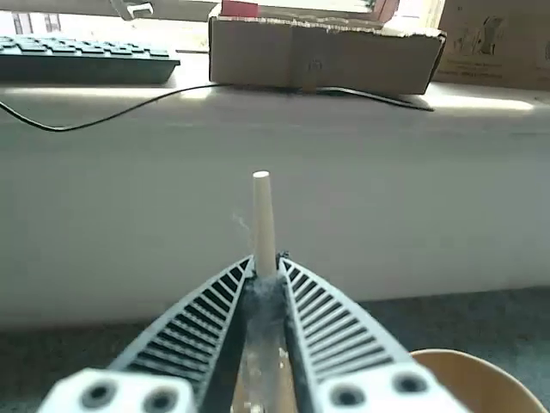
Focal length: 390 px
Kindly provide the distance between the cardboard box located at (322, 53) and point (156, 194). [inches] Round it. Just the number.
8
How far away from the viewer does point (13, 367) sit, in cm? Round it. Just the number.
38
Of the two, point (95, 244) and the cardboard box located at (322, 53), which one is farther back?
point (95, 244)
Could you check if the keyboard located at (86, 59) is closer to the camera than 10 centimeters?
nope
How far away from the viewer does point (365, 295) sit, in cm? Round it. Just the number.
49
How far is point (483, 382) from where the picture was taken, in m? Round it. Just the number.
0.20
